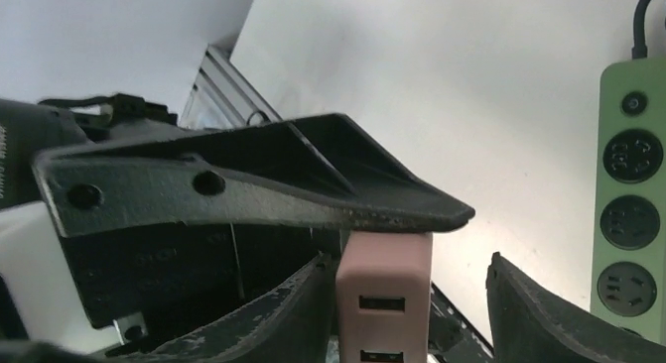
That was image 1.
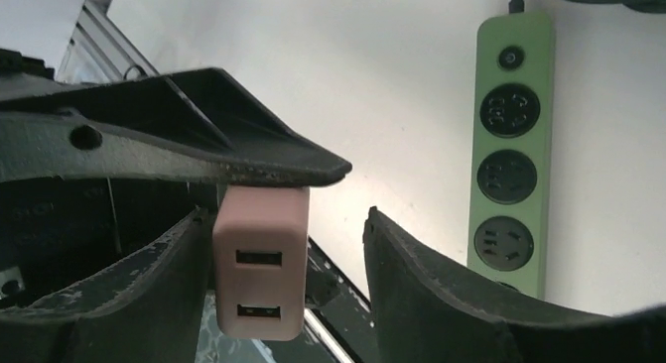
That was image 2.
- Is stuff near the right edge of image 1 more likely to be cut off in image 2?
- No
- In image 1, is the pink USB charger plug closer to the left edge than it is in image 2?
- No
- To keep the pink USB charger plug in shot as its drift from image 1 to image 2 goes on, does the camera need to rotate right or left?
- Left
